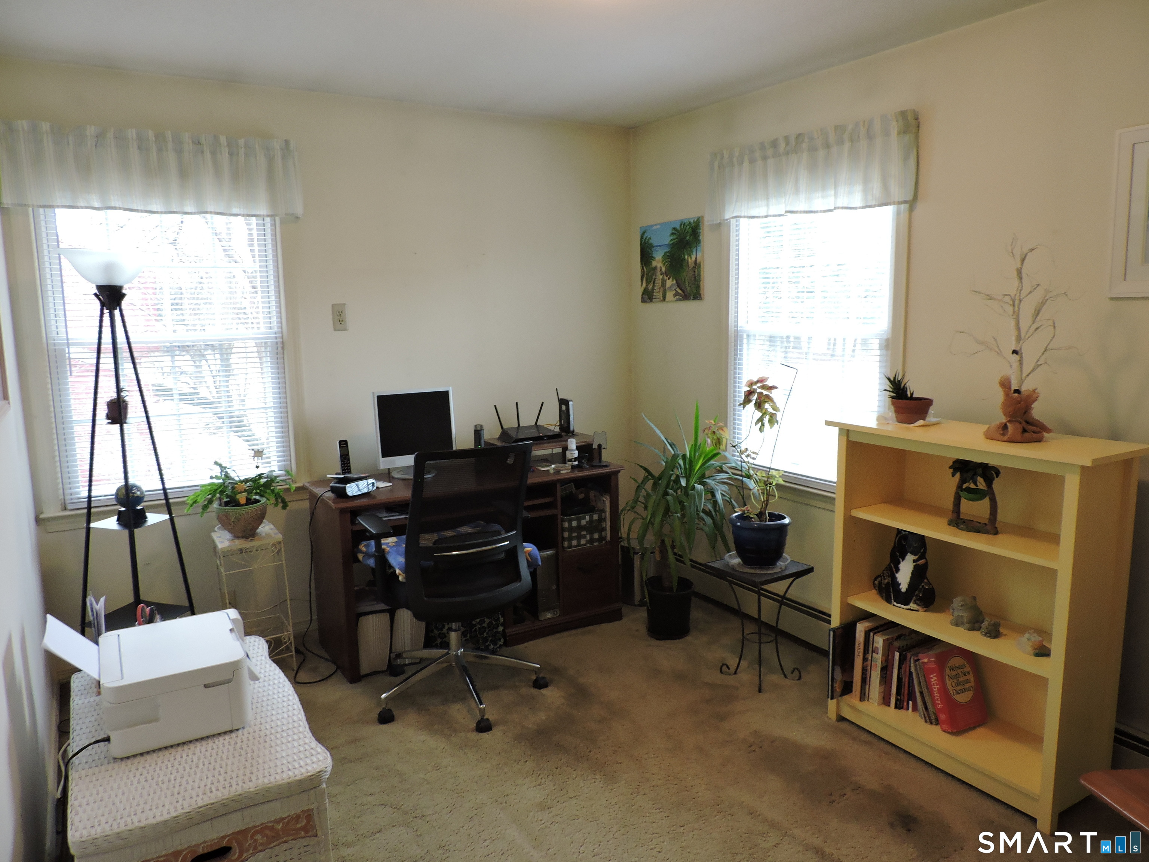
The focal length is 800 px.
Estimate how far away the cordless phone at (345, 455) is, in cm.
352.7
